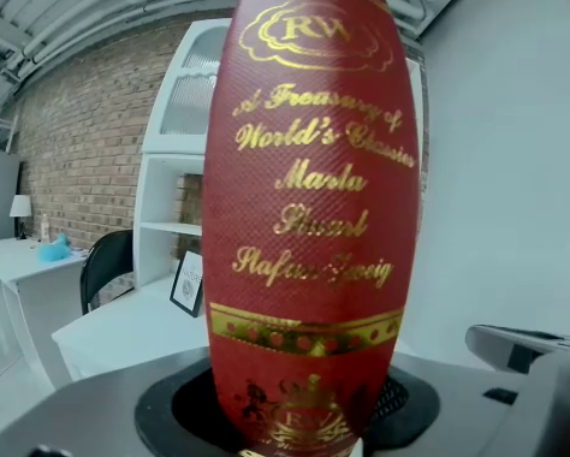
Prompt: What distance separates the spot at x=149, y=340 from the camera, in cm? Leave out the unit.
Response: 34.2

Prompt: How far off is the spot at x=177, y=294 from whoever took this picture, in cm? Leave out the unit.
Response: 54.8

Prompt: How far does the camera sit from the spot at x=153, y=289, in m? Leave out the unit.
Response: 0.593

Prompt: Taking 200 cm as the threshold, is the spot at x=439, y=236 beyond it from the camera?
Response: No.

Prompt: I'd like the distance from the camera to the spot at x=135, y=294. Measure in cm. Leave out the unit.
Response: 52.6

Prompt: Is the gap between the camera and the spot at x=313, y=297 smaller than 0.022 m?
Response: No.

